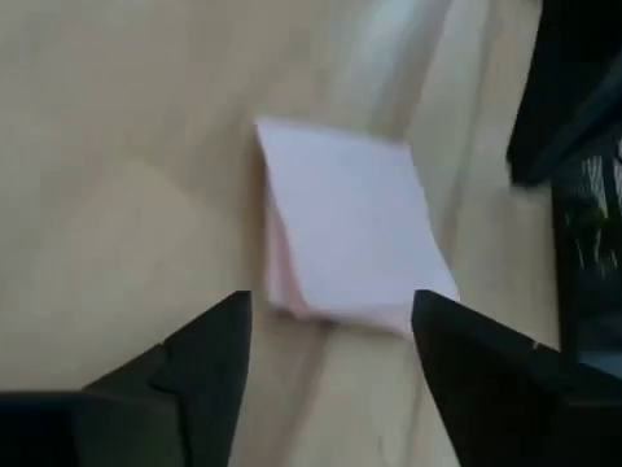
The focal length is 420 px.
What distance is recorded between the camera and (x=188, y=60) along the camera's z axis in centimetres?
15.3

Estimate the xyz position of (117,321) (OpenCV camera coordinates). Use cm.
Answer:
(-5.2, 2.4, 11.1)

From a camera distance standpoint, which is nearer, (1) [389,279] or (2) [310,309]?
(2) [310,309]

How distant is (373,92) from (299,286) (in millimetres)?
120

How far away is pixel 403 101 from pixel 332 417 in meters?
0.17

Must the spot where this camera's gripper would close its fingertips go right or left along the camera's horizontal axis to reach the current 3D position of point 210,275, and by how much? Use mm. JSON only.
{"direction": "left", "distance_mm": 37}

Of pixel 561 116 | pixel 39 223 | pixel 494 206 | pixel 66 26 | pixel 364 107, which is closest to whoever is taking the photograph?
pixel 39 223

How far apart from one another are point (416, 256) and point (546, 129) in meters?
0.07

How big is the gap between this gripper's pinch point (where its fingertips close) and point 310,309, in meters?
0.04

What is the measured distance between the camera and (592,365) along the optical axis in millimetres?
239

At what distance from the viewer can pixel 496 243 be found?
9.44 inches

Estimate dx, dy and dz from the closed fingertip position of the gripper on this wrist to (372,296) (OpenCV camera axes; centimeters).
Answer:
(1.8, 0.5, 5.4)

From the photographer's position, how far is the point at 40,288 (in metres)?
0.10

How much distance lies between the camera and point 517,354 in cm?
6.9

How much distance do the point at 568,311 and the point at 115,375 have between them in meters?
0.26

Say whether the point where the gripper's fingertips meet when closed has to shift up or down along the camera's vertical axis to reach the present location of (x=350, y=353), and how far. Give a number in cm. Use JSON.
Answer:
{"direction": "down", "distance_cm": 2.5}

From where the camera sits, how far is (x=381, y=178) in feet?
0.63

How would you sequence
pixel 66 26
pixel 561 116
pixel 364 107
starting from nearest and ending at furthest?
pixel 66 26, pixel 561 116, pixel 364 107

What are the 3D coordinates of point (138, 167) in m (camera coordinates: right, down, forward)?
(-0.054, -0.020, 0.128)

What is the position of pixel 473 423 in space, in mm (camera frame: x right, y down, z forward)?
(30, 35, 77)

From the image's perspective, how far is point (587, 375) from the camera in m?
0.06

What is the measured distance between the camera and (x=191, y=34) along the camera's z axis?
0.517 feet

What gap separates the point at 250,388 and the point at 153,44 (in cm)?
12.2

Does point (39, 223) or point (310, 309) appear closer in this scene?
point (39, 223)

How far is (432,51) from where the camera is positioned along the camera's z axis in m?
0.27

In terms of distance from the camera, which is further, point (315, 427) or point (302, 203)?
point (302, 203)

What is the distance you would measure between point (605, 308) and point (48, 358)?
0.28 metres
